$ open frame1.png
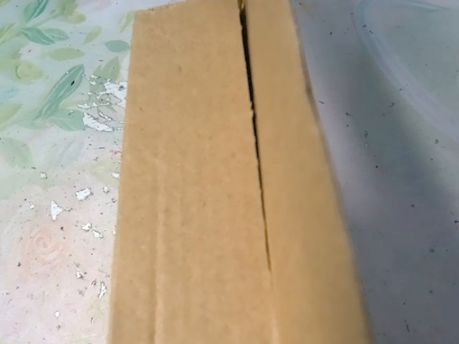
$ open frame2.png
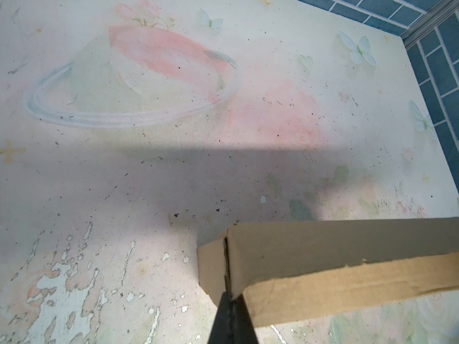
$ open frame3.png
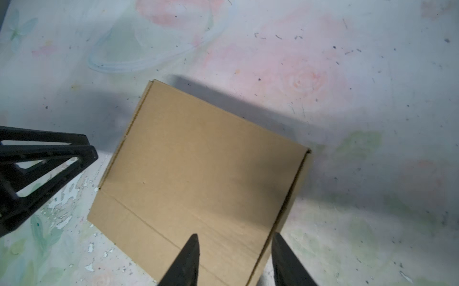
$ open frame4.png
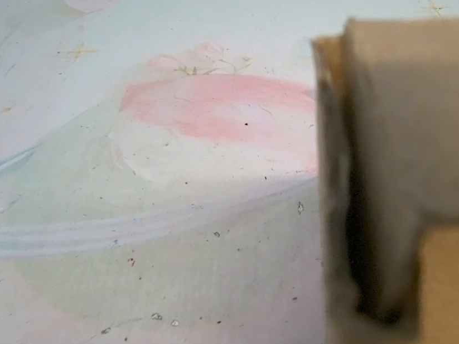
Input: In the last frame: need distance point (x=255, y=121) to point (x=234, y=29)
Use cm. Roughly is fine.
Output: It comes to 13 centimeters.
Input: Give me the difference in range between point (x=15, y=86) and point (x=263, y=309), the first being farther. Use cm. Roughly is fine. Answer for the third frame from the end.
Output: Point (x=15, y=86) is farther by 14 centimeters.
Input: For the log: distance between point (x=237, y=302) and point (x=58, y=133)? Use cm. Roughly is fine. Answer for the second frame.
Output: Estimated: 25 centimeters.
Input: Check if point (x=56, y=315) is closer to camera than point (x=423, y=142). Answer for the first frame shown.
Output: yes
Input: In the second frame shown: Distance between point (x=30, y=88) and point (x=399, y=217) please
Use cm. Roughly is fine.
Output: About 59 centimeters, straight-line.
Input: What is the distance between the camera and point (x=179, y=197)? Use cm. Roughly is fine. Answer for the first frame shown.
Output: Roughly 8 centimeters.
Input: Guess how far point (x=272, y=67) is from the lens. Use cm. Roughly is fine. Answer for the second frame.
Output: 37 centimeters from the camera.
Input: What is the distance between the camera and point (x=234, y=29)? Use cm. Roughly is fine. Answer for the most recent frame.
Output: Approximately 37 centimeters.
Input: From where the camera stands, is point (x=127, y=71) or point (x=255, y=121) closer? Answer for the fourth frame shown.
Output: Point (x=255, y=121).
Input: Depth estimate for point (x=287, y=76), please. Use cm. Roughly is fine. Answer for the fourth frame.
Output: I'd estimate 31 centimeters.
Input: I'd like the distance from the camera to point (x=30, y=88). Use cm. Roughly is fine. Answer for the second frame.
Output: Around 22 centimeters.
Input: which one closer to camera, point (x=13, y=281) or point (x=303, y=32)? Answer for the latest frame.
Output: Point (x=13, y=281), by the look of it.
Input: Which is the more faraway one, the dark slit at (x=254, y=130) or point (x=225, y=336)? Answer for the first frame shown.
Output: It's the dark slit at (x=254, y=130).
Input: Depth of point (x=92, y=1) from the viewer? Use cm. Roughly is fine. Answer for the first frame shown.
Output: About 40 centimeters from the camera.
